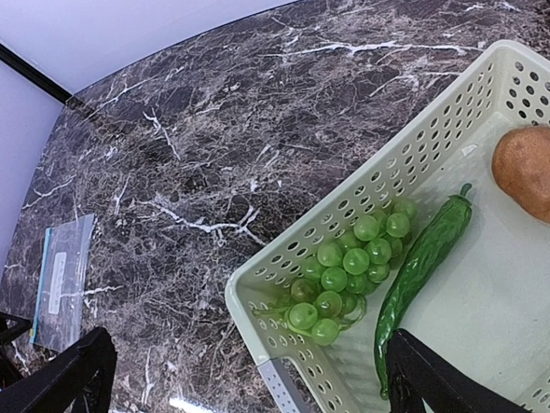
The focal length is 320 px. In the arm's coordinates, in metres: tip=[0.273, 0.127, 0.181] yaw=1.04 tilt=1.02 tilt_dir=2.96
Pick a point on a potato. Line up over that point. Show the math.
Potato: at (524, 158)
Spot straight below the gripper: (354, 341)
Error right in the picture ~ 0.156 m
Error up in the picture ~ 0.101 m
Picture right, in the arm's axes = (cos(yaw), sin(yaw)) = (cos(1.04), sin(1.04)) = (0.506, 0.862)
Picture up, in the arm's axes = (-sin(yaw), cos(yaw)) = (-0.862, 0.506)
Move = error right * picture right + error up * picture up = 0.156 * (0.506, 0.862) + 0.101 * (-0.862, 0.506) = (-0.008, 0.186) m
Target = tip + move = (0.273, 0.127) + (-0.008, 0.186) = (0.265, 0.313) m
Distance to move = sqrt((-0.008)**2 + 0.186**2) = 0.186 m
Lined up to begin with (within 0.02 m)? 0.186 >= 0.02, so no
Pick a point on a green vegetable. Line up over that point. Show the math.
Green vegetable: at (439, 236)
Spot straight below the gripper: (354, 341)
Error right in the picture ~ 0.077 m
Error up in the picture ~ 0.066 m
Picture right, in the arm's axes = (cos(yaw), sin(yaw)) = (cos(1.04), sin(1.04)) = (0.506, 0.862)
Picture up, in the arm's axes = (-sin(yaw), cos(yaw)) = (-0.862, 0.506)
Move = error right * picture right + error up * picture up = 0.077 * (0.506, 0.862) + 0.066 * (-0.862, 0.506) = (-0.018, 0.100) m
Target = tip + move = (0.273, 0.127) + (-0.018, 0.100) = (0.255, 0.227) m
Distance to move = sqrt((-0.018)**2 + 0.100**2) = 0.102 m
Lined up to begin with (within 0.02 m)? 0.102 >= 0.02, so no
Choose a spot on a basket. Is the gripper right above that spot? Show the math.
Basket: at (483, 310)
Spot straight below the gripper: (354, 341)
Error right in the picture ~ 0.106 m
Error up in the picture ~ 0.008 m
Picture right, in the arm's axes = (cos(yaw), sin(yaw)) = (cos(1.04), sin(1.04)) = (0.506, 0.862)
Picture up, in the arm's axes = (-sin(yaw), cos(yaw)) = (-0.862, 0.506)
Move = error right * picture right + error up * picture up = 0.106 * (0.506, 0.862) + 0.008 * (-0.862, 0.506) = (0.047, 0.095) m
Target = tip + move = (0.273, 0.127) + (0.047, 0.095) = (0.320, 0.222) m
Distance to move = sqrt(0.047**2 + 0.095**2) = 0.106 m
Lined up (within 0.02 m)? 0.106 >= 0.02, so no
